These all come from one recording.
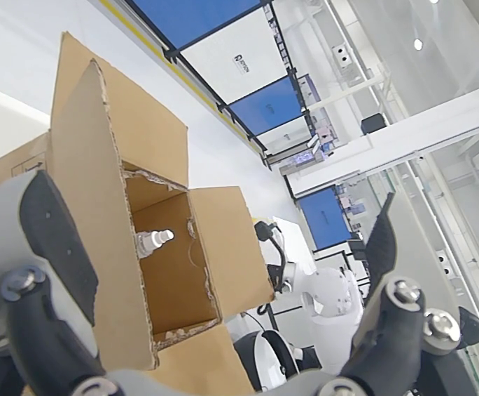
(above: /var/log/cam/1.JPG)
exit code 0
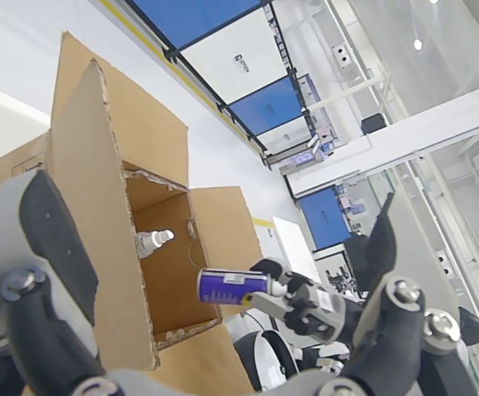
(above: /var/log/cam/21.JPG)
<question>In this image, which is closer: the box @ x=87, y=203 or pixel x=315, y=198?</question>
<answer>The box @ x=87, y=203</answer>
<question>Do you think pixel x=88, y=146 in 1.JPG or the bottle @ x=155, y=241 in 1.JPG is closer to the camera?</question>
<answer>Pixel x=88, y=146 in 1.JPG</answer>
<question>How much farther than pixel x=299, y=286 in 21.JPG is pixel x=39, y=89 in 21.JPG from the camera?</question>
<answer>96.3 cm</answer>
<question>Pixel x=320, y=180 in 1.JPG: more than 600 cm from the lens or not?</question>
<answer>Yes</answer>
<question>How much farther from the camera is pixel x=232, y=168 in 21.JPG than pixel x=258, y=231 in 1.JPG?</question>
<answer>336.9 cm</answer>
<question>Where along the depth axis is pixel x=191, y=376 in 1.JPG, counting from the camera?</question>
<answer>39.8 cm</answer>
